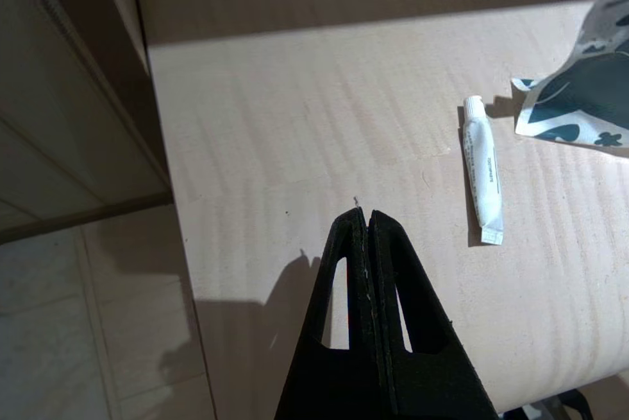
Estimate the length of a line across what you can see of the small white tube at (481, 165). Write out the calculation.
Real size ~ 7.6 cm
Edges: (470, 96), (495, 245)
Size in pixels = sqrt((495 - 470)**2 + (245 - 96)**2) = 151 px
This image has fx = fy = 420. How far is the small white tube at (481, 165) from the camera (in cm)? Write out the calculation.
Depth = focal length * real size / size in pixels = 420 * 7.6 / 151 = 21.1 cm
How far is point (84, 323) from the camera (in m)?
0.897
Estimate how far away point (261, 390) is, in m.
0.172
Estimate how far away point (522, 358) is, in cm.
19.4
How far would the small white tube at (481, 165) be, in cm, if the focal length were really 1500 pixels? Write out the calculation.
Depth = focal length * real size / size in pixels = 1500 * 7.6 / 151 = 75.5 cm
